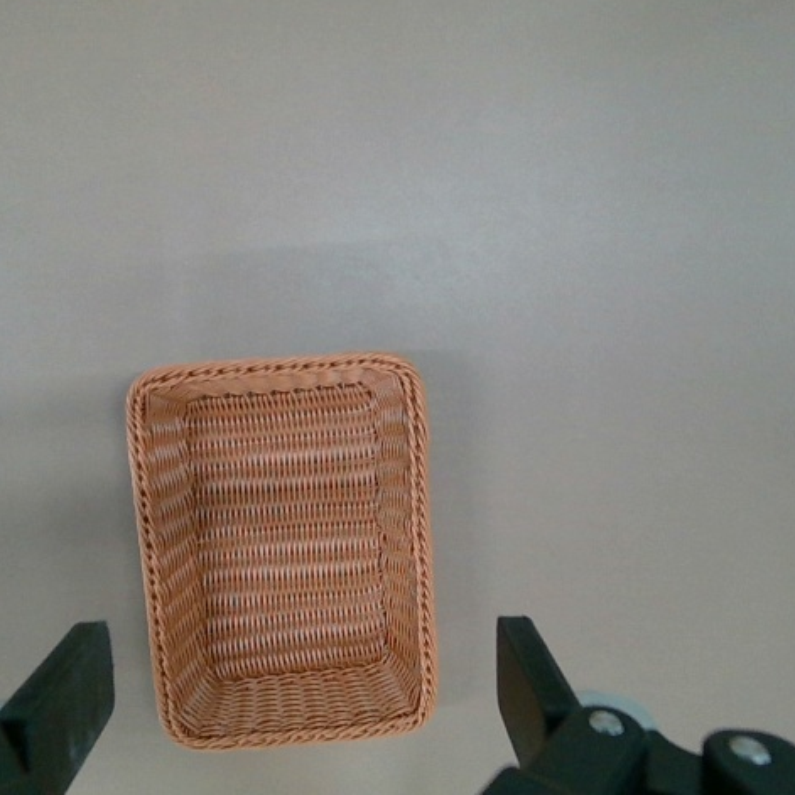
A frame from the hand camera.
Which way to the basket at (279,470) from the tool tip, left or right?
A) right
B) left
B
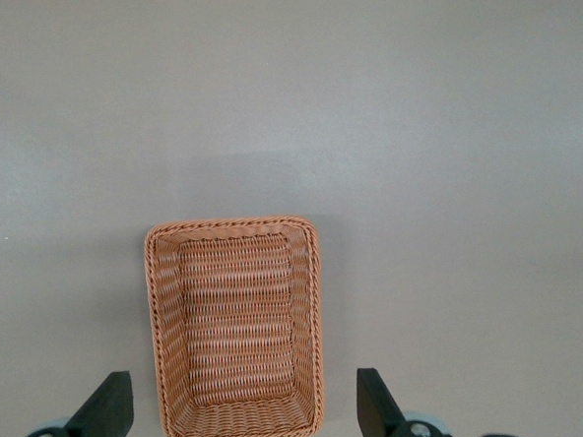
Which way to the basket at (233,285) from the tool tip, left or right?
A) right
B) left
B
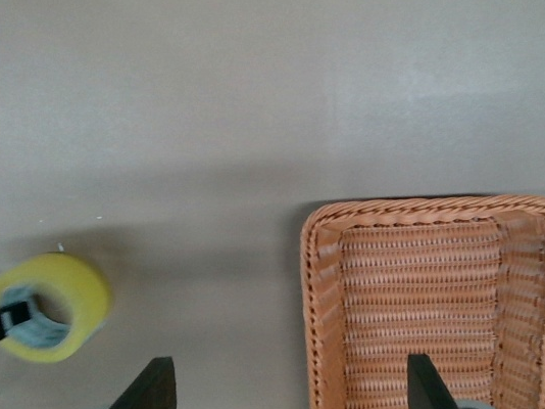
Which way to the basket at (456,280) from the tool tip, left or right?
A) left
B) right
B
